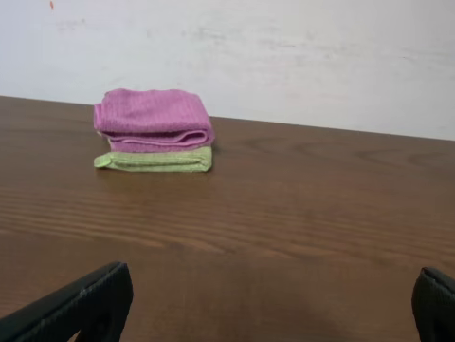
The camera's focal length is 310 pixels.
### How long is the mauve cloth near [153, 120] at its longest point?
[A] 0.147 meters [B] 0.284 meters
[A]

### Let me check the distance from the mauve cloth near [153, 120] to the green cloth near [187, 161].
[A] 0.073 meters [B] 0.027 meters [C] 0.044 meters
[A]

